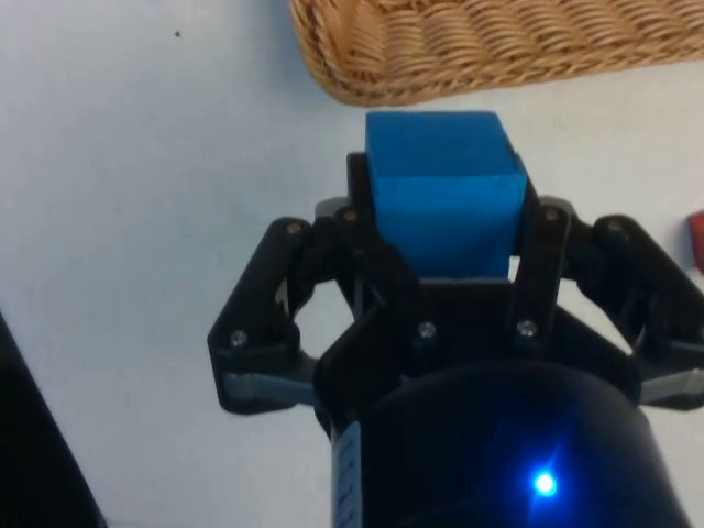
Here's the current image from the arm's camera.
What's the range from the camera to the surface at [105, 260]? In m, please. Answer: Around 0.462 m
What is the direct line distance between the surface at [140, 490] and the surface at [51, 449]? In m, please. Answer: Around 0.088 m
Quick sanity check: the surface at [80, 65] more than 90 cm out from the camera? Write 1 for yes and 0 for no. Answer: 0
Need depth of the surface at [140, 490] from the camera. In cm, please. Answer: Around 61.4 cm
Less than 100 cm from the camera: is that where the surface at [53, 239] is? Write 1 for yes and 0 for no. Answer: 1
